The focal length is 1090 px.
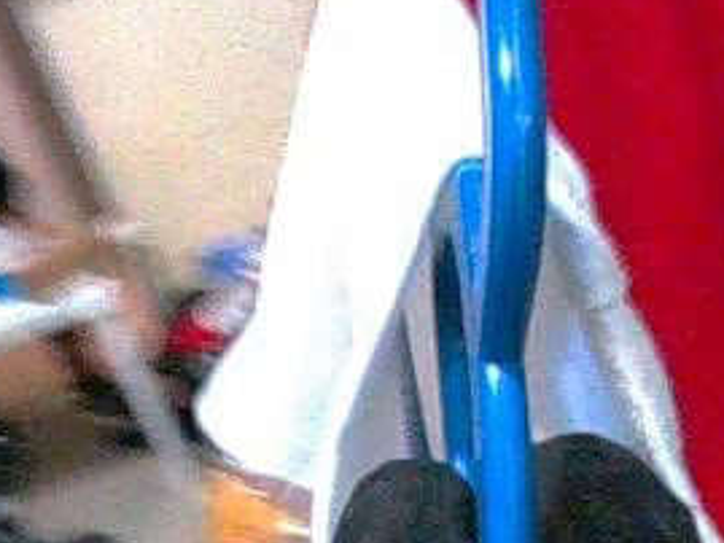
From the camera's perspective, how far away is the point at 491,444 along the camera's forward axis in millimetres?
82

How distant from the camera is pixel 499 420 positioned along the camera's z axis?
0.083 metres

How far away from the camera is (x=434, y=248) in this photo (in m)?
0.135

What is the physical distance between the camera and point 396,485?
0.084 m

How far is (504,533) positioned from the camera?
0.247 feet

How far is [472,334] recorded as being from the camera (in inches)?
3.69
